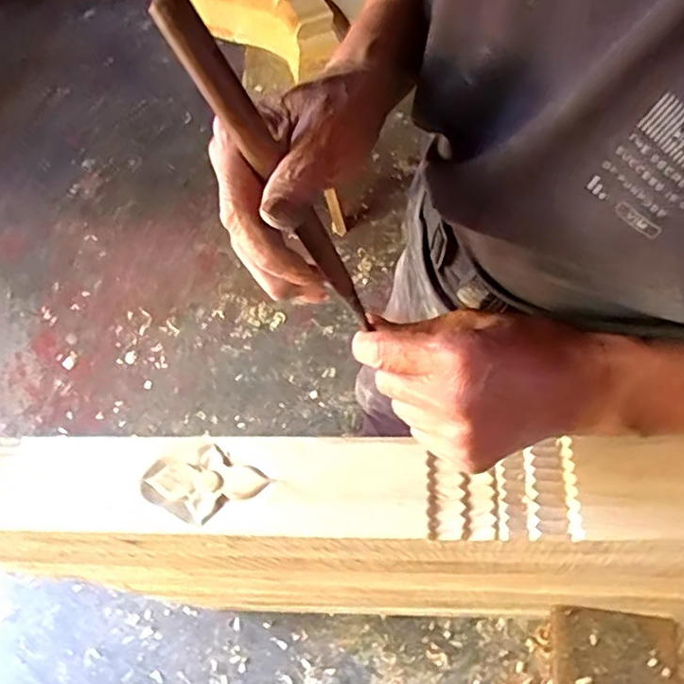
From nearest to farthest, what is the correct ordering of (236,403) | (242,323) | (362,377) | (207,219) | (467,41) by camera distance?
1. (467,41)
2. (362,377)
3. (236,403)
4. (242,323)
5. (207,219)

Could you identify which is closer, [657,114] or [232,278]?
[657,114]

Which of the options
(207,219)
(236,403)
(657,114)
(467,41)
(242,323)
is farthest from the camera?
(207,219)

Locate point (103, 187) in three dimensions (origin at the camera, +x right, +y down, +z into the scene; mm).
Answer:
(-804, -519, 2080)

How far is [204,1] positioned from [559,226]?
1.519 m

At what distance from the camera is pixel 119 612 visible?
1312mm

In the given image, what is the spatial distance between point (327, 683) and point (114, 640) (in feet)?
1.530

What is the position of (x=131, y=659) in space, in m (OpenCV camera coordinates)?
(-0.438, 0.665, 1.251)

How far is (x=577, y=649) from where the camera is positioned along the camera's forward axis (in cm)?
71.7

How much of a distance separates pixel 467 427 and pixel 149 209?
191.3 centimetres

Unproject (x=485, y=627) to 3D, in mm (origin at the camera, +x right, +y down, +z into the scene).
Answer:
(303, 604, 1234)

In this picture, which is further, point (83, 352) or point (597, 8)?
point (83, 352)

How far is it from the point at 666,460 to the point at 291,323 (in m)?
1.361

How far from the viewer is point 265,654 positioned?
1233 millimetres

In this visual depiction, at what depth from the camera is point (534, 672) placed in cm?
117.6

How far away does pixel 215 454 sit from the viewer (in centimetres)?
45.0

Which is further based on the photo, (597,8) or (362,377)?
(362,377)

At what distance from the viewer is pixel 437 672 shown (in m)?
1.195

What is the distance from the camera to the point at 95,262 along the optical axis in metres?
1.879

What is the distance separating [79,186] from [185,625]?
1.484 m

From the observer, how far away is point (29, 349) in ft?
5.614

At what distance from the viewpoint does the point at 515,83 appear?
29.1 cm

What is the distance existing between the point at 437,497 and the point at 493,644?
3.281ft
